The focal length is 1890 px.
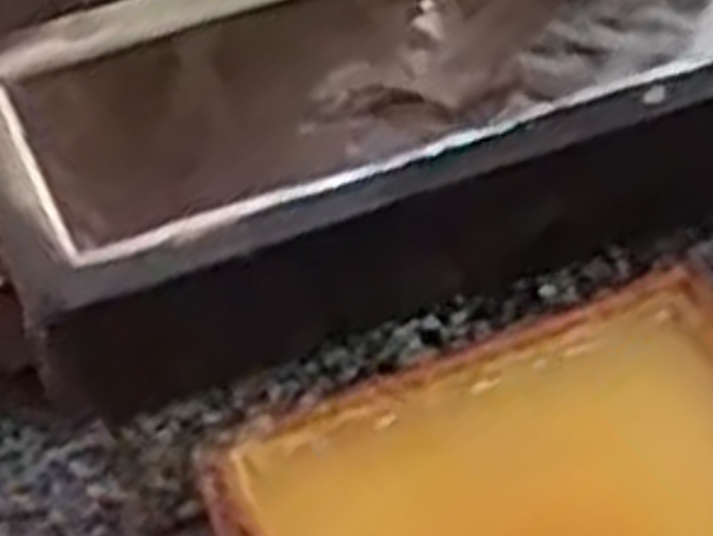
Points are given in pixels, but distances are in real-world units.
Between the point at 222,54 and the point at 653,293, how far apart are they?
0.19 metres

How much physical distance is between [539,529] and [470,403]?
51 mm

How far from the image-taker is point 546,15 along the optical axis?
0.74 meters

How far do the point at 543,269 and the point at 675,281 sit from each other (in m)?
0.09

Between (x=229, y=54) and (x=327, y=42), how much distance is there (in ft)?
0.12

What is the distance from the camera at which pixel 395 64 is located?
2.390 feet

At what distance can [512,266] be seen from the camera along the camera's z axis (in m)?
0.76

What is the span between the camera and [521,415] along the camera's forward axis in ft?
2.18

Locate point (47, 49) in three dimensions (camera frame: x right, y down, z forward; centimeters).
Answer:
(-11.8, -8.4, 73.1)

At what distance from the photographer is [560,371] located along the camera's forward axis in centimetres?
66.4

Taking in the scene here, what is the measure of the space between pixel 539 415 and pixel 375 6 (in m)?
0.18

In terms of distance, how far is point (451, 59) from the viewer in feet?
2.39

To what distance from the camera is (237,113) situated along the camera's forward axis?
2.360 ft

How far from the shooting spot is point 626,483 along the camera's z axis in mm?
658

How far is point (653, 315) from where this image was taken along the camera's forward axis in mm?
672

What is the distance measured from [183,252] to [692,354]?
0.18 metres

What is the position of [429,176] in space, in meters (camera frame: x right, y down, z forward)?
(0.026, -0.033, 0.681)

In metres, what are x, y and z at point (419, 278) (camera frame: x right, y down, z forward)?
(0.025, 0.004, 0.746)
